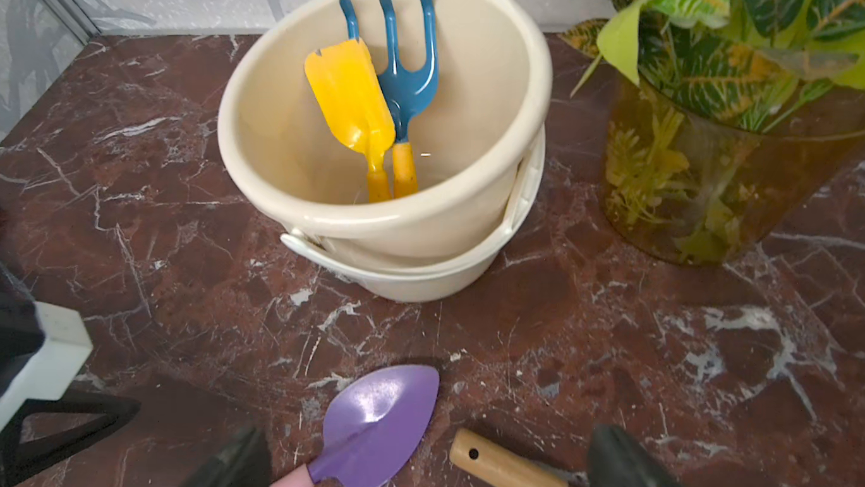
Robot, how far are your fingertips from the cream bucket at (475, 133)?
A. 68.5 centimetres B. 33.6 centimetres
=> B. 33.6 centimetres
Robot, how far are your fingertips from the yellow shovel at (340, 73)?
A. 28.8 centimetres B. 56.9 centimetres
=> A. 28.8 centimetres
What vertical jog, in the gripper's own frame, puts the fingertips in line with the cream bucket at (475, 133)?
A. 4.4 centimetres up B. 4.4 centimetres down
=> B. 4.4 centimetres down
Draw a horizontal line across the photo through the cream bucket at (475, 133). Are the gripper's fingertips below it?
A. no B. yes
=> B. yes
